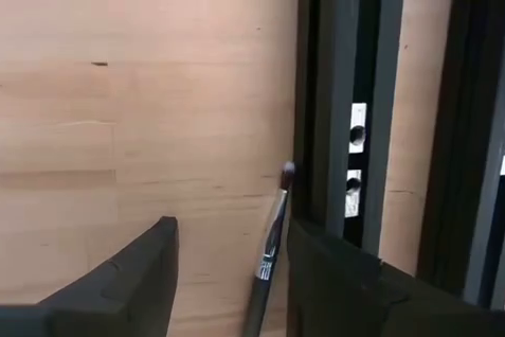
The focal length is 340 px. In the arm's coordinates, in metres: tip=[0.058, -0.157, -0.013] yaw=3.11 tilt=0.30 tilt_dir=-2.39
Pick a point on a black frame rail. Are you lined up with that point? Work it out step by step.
Black frame rail: pixel (496, 83)
Where the gripper would land: (236, 247)
Gap right in the image ≈ 0.073 m
Gap up in the image ≈ 0.051 m
Image right, in the arm's axes = (cos(yaw), sin(yaw)) = (cos(3.11), sin(3.11)) = (-1.000, 0.032)
Image up, in the arm's axes = (-sin(yaw), cos(yaw)) = (-0.032, -1.000)
Move = gap right × image right + gap up × image up = 0.073 × (-1.000, 0.032) + 0.051 × (-0.032, -1.000) = (-0.075, -0.049) m
Target = tip + move = (0.058, -0.157) + (-0.075, -0.049) = (-0.017, -0.206) m
Length of the move = √((-0.075)² + (-0.049)²) = 0.090 m
Lined up (within 0.02 m)? 0.090 ≥ 0.02, so no
